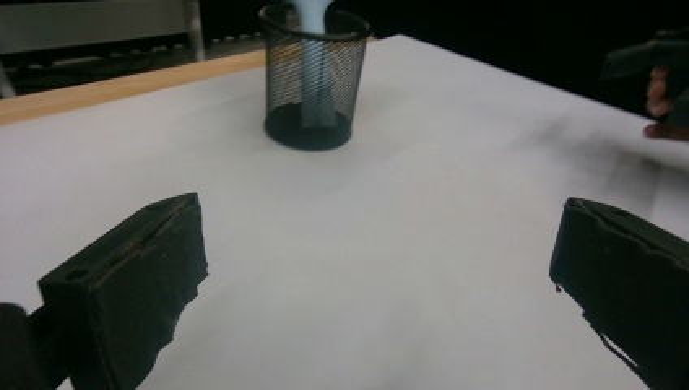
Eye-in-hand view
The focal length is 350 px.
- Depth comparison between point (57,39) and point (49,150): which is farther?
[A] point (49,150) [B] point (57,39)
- B
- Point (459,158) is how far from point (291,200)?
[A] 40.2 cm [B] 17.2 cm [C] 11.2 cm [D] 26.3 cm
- B
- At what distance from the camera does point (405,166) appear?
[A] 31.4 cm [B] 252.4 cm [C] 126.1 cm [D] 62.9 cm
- A
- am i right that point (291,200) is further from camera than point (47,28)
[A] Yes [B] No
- B
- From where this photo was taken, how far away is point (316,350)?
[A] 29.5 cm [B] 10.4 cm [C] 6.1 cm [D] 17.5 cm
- D
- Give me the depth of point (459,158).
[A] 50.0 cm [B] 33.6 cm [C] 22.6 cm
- B
